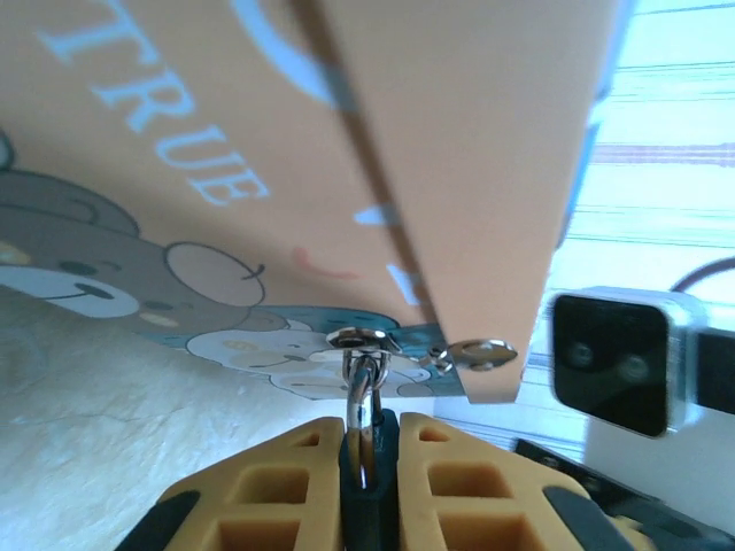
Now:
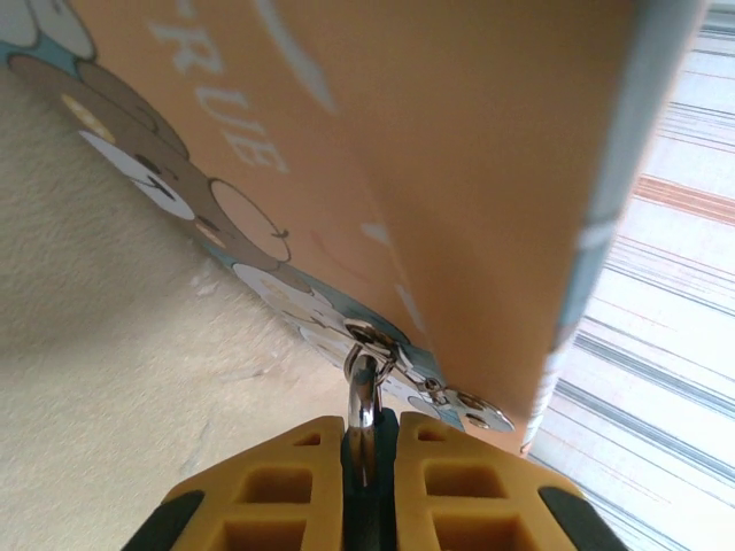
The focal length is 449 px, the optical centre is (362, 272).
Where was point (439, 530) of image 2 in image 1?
on the gripper
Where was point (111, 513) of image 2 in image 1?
out of view
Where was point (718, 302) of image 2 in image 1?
[592, 233]
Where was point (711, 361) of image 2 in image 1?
[605, 284]
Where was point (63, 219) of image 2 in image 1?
out of view
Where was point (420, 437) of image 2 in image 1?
on the gripper
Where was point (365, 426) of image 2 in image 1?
moved
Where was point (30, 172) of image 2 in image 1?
out of view
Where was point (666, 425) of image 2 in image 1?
hidden
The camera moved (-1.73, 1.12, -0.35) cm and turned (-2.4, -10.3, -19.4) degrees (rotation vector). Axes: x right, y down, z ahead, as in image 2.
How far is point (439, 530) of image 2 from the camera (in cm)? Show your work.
In image 1: it moves with the camera, so can't triangulate
Estimated depth ≈ 5.6 cm
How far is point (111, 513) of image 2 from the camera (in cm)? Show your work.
In image 1: out of view, so can't triangulate
Estimated depth ≈ 12.0 cm
